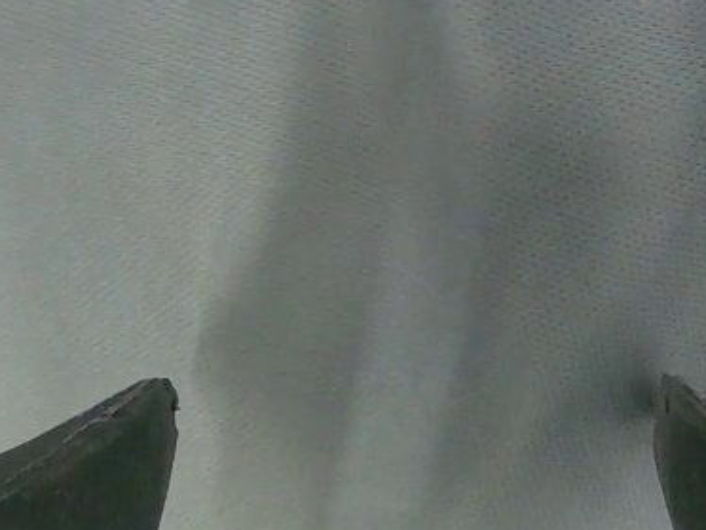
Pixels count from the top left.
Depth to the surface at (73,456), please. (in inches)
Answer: 4.3
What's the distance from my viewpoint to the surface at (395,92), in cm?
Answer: 14.8
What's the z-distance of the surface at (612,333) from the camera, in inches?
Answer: 6.1
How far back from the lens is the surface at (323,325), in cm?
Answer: 16.1
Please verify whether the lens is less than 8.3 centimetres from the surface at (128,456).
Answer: No
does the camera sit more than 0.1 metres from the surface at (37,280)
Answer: Yes
